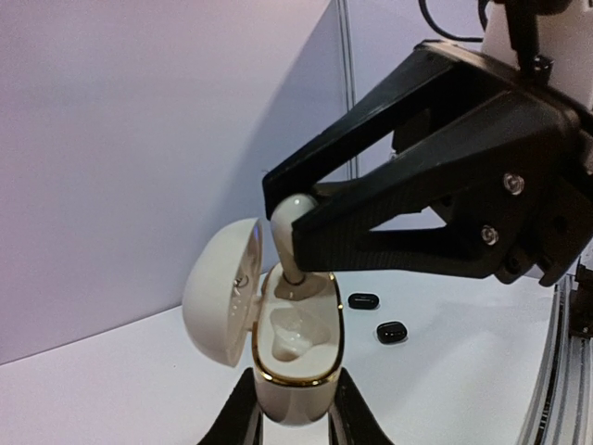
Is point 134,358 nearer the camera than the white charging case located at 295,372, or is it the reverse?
The white charging case located at 295,372

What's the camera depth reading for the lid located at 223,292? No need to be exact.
0.07m

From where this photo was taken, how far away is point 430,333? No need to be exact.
0.52m

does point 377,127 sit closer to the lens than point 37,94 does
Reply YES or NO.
YES

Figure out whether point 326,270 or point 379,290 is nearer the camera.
Point 326,270

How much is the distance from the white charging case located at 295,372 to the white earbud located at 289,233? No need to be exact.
0.03m

